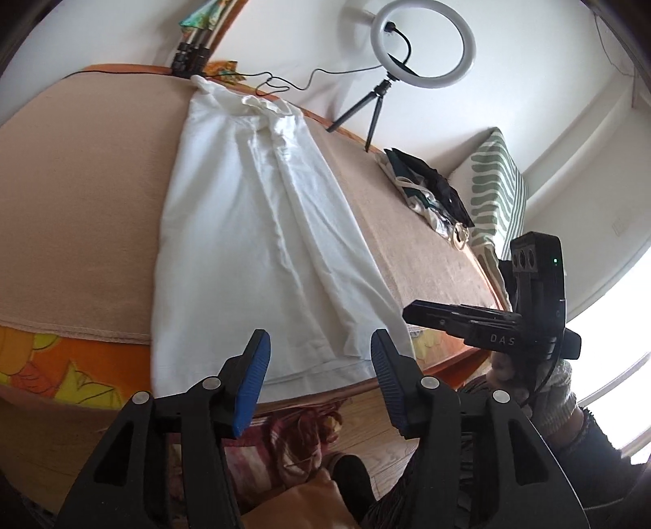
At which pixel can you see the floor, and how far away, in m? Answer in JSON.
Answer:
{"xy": [391, 460], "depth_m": 0.535}

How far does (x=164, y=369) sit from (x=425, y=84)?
2.240ft

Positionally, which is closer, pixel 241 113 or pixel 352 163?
pixel 241 113

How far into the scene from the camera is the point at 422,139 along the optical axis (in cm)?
73.8

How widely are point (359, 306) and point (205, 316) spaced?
0.446 feet

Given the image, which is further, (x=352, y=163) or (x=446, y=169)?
(x=446, y=169)

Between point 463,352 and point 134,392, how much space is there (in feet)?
1.274

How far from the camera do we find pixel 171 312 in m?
0.130

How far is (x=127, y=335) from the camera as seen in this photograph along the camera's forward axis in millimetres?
112

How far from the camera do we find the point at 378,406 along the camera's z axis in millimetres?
628

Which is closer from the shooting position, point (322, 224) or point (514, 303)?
point (322, 224)

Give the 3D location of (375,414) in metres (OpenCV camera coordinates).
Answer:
(0.154, 0.406, 0.608)

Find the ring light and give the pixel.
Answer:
(423, 43)

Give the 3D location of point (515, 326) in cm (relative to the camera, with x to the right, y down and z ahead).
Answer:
(15.5, 4.5, 15.1)

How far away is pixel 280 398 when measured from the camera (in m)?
0.144

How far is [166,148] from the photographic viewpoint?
21.2 centimetres

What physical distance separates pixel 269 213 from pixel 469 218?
0.585m

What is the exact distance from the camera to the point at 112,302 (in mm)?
116

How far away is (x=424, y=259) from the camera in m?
0.397
